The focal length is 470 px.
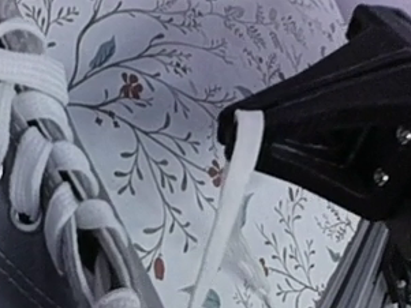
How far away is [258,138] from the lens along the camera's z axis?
14.3 cm

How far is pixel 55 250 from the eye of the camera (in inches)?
3.91

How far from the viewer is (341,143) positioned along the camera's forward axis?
174mm

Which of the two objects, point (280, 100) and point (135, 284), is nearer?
point (135, 284)

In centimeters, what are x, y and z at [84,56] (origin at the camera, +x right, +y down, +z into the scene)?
(-5.6, -4.7, 21.2)

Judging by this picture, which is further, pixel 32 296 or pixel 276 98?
pixel 276 98

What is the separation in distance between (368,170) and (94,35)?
0.142 meters

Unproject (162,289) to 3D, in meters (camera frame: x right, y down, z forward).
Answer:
(-0.019, 0.061, 0.204)

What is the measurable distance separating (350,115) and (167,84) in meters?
0.129

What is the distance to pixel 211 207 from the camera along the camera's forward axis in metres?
0.251

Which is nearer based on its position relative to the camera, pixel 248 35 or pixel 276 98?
pixel 276 98

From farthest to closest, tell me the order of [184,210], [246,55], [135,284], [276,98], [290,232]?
[246,55] → [290,232] → [184,210] → [276,98] → [135,284]

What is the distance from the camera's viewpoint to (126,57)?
235 millimetres

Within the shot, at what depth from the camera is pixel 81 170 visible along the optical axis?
4.23 inches

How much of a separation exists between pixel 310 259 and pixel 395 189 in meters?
0.170

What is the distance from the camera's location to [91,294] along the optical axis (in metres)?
0.095

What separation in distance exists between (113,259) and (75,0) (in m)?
0.162

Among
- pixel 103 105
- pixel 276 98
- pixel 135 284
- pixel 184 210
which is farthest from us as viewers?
pixel 184 210

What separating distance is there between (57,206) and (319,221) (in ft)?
0.953

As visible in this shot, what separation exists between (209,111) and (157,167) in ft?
0.222

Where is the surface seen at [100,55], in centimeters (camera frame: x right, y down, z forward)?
(-5.0, -4.9, 22.0)

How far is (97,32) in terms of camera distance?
8.80 inches

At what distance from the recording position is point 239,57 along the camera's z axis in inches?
13.20
